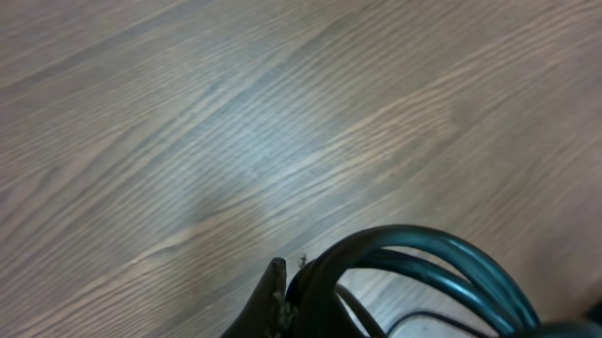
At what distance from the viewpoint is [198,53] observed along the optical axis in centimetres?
33.2

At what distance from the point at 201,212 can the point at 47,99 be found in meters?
0.190

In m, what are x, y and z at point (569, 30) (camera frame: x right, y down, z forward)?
(0.372, -0.194, 0.421)

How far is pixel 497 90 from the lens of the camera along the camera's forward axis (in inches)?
15.54

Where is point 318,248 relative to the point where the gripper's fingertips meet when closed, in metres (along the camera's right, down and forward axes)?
(0.019, 0.054, 0.246)

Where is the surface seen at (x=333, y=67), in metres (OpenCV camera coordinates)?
(0.037, -0.120, 0.357)

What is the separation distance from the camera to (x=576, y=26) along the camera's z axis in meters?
0.424

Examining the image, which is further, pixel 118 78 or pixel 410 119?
pixel 410 119

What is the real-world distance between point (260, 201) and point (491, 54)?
353mm

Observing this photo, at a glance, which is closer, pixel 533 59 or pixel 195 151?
pixel 195 151

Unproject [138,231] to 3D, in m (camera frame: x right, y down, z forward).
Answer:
(-0.167, 0.063, 0.310)

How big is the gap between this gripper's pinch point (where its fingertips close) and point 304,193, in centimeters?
24.7

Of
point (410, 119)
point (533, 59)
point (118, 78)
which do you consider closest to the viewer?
point (118, 78)

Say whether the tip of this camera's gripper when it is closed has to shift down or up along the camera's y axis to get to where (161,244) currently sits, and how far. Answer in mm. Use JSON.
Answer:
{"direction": "down", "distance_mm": 44}

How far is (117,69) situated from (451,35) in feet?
1.303

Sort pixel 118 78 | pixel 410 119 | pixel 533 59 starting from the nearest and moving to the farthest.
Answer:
pixel 118 78
pixel 410 119
pixel 533 59

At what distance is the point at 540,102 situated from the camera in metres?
0.405

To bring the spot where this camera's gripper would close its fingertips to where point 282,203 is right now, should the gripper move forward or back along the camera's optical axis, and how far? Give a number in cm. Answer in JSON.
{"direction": "forward", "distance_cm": 24.2}

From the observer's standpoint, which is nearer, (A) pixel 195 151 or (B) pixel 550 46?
(A) pixel 195 151

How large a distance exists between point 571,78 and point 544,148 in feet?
0.363

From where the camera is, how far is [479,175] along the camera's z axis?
15.06 inches

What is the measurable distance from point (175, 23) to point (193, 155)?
14.6 centimetres

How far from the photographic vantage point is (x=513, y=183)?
0.391m

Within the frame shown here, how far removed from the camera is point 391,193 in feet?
1.183

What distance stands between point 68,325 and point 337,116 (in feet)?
1.140

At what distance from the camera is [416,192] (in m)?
0.366

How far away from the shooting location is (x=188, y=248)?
318 millimetres
